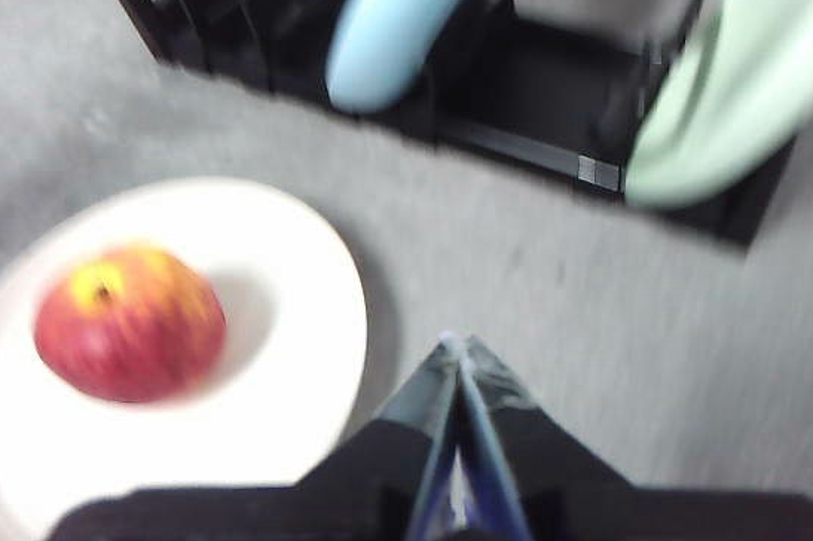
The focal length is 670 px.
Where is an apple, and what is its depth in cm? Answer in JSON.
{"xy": [128, 327], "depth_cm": 27.3}
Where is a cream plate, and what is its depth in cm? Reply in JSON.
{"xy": [55, 449], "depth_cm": 31.0}
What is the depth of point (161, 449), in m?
0.308
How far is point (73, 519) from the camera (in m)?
0.055
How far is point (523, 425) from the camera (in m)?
0.094
